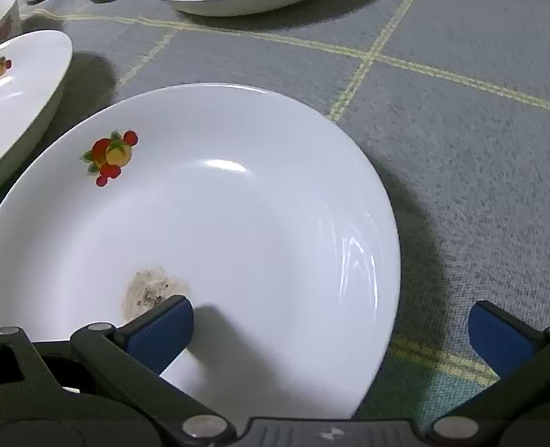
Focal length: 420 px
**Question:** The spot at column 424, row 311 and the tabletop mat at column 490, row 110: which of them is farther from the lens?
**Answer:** The tabletop mat at column 490, row 110.

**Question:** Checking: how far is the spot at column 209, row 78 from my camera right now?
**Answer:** Approx. 24.4 cm.

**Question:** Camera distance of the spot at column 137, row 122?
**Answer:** Approx. 19.3 cm.

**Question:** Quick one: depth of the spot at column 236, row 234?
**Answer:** Approx. 17.0 cm.

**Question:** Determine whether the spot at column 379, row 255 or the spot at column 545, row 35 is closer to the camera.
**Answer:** The spot at column 379, row 255.

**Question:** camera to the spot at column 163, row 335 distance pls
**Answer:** Approx. 11.5 cm.

